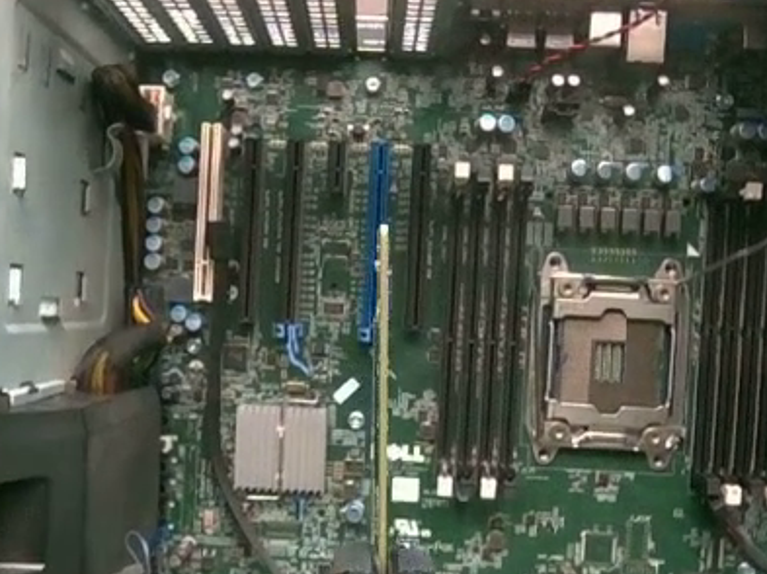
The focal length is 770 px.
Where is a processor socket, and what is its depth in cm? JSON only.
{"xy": [607, 373], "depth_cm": 37.2}
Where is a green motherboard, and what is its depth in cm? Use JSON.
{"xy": [594, 211], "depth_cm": 37.1}
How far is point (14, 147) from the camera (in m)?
0.260
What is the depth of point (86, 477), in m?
0.271
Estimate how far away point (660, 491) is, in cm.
37.5
